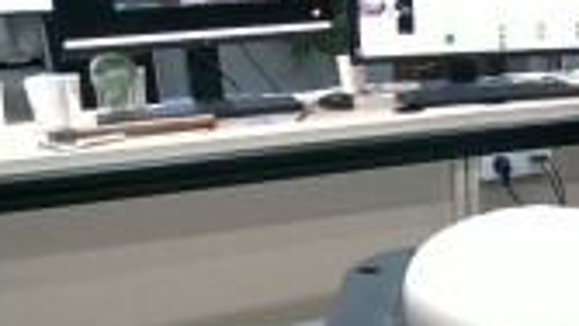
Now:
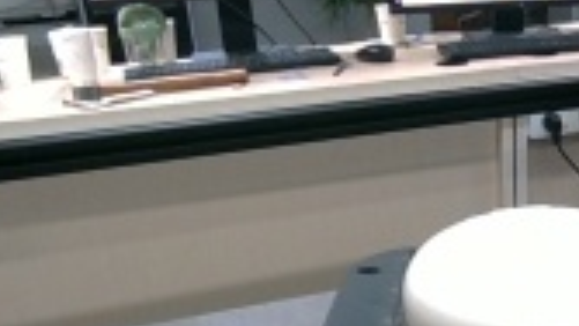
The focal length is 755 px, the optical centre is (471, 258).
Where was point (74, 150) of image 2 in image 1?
[57, 187]
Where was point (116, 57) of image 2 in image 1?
[87, 102]
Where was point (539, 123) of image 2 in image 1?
[489, 165]
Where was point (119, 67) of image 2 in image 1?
[91, 112]
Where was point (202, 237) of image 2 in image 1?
[170, 273]
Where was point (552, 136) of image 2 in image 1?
[502, 178]
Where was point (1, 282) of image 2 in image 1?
out of view
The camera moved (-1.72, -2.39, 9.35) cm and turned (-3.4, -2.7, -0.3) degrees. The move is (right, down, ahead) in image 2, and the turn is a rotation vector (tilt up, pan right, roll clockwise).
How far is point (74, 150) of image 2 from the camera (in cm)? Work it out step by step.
Match in image 1: (57, 187)
Lens distortion: small
Corrected for the turn = (57, 187) rotated by (3.4, 2.7, 0.3) degrees = (100, 142)
Disparity in x = 100 - 74 = 26 px
Pixels from centre = 100 - 471 = -371 px
Depth = (focal length · move right - pixels from centre · move ahead) / disparity = (755 · (-1.72) - (-371) · 9.35) / 26 = (-1298.6 - (-3468.85)) / 26 = 2170.25 / 26 = 83.5 cm
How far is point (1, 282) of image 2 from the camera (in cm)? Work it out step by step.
Match in image 1: out of view, so can't triangulate
Depth ≈ 132.6 cm
